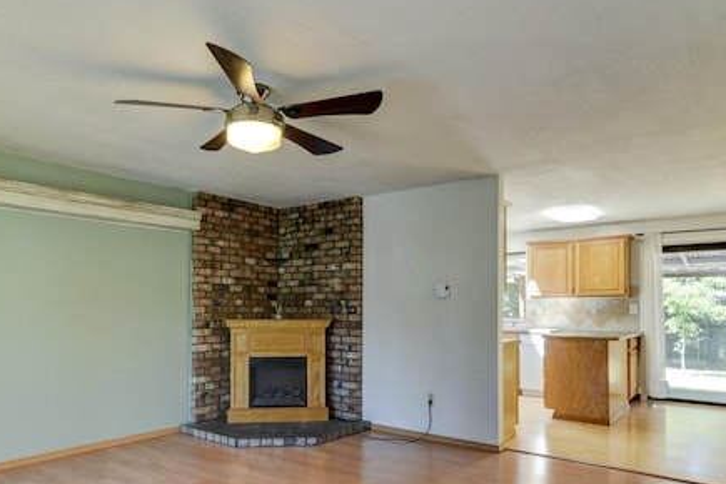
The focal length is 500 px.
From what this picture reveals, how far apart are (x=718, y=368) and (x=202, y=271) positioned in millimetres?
6409

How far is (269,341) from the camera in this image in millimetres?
4916

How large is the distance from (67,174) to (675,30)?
4131mm

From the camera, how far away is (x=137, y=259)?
441cm

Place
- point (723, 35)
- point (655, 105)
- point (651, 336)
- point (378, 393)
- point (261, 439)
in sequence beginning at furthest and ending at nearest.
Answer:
point (651, 336) > point (378, 393) > point (261, 439) > point (655, 105) > point (723, 35)

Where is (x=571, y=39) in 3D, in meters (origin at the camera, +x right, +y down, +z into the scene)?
(0.87, -0.85, 2.26)

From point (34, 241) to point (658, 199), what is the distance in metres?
5.98

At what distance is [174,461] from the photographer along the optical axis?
3.70 m

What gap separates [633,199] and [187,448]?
510 centimetres

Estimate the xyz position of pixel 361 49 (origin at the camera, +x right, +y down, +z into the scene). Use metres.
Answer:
(-0.02, -0.85, 2.29)

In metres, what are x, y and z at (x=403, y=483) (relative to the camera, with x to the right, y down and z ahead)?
(0.28, 1.69, 3.39)

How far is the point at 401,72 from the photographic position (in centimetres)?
253

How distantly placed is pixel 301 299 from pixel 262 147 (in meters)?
3.24

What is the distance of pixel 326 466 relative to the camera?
145 inches

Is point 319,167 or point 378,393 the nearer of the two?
point 319,167

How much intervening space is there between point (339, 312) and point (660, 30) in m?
3.75

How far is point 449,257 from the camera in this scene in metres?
4.70

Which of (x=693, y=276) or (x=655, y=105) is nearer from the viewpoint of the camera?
(x=655, y=105)

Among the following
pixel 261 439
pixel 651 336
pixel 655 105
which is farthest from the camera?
pixel 651 336

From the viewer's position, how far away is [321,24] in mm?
2089

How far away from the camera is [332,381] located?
520 centimetres

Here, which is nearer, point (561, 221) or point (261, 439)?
point (261, 439)

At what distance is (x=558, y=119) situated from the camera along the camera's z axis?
10.5 ft
